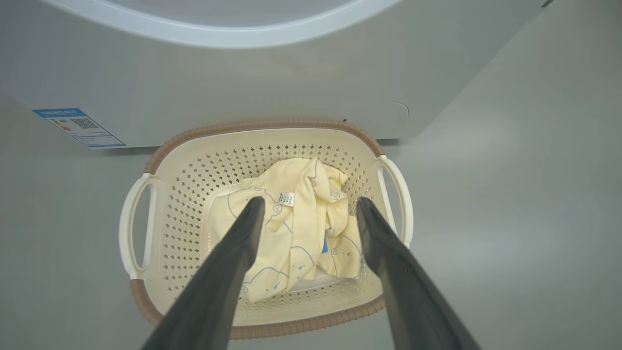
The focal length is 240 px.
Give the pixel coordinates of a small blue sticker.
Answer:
(79,127)

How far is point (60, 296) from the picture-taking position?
12.74 inches

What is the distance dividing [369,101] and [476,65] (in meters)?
0.131

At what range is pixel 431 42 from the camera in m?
0.239

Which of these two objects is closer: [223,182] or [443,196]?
[223,182]

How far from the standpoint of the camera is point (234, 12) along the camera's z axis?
21.4 centimetres

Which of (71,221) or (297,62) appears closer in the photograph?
(297,62)

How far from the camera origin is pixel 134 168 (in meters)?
0.404

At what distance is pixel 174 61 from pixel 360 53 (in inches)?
7.47

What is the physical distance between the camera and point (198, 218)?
1.107 feet

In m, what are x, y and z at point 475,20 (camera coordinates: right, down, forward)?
(0.156, -0.140, 0.218)

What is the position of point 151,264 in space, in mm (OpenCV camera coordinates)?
(-167, 102, 248)

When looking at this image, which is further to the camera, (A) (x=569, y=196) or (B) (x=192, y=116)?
(A) (x=569, y=196)

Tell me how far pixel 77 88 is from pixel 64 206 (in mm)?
237

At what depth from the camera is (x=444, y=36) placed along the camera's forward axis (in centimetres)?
23.3

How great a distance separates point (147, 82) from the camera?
0.260 m

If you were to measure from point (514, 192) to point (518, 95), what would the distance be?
0.278 m

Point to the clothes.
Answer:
(296, 228)

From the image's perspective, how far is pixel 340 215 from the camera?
0.344 metres
